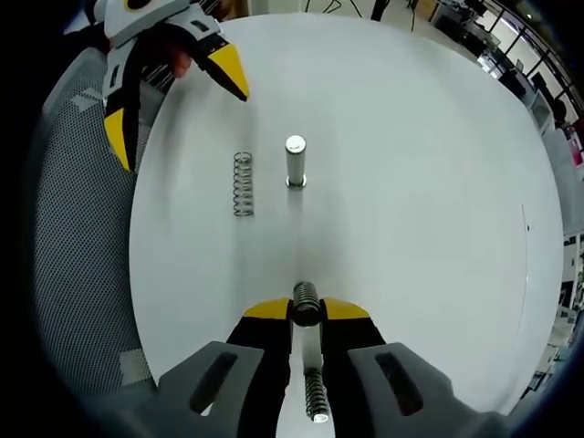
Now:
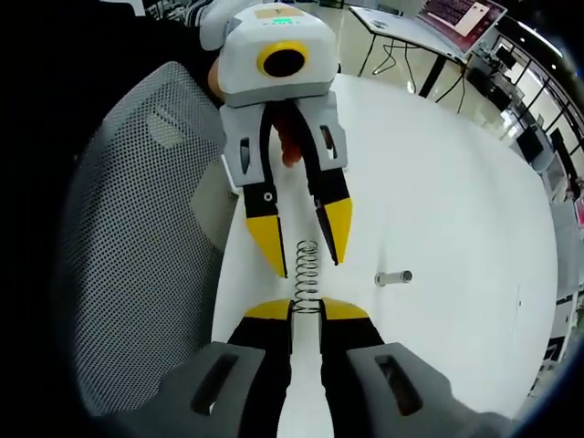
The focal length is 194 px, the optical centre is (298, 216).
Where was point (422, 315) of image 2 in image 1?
[377, 228]
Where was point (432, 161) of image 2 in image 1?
[366, 57]
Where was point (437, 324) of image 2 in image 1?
[411, 243]
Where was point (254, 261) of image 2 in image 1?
[153, 189]
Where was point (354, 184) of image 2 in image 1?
[256, 88]
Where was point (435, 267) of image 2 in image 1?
[386, 159]
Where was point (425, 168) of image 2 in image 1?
[355, 63]
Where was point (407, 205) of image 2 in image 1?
[328, 94]
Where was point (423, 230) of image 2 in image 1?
[356, 116]
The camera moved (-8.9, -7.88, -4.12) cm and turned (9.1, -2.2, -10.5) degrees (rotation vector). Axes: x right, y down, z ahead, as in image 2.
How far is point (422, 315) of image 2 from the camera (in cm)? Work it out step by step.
Match in image 1: (377, 228)
Lens distortion: too large to triangulate
Depth: about 18.2 cm
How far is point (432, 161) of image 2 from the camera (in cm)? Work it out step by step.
Match in image 1: (366, 57)
Lens distortion: too large to triangulate
Depth: about 26.7 cm
